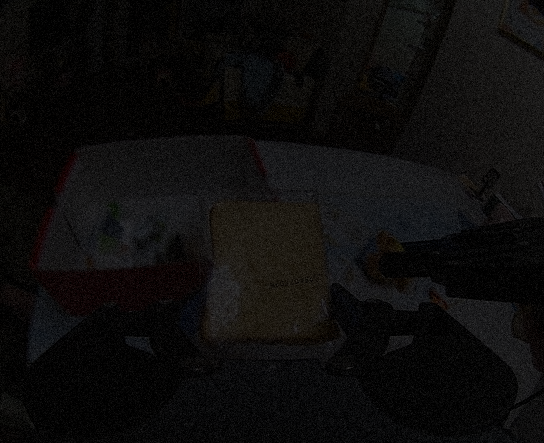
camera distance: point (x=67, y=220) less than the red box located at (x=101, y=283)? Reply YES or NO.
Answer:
NO
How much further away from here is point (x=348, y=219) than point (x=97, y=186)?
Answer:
12.2 cm
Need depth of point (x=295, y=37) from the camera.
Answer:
192.6 cm
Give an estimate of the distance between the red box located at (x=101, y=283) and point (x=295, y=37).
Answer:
256.1 cm
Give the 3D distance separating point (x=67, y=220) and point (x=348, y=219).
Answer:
46.3 cm
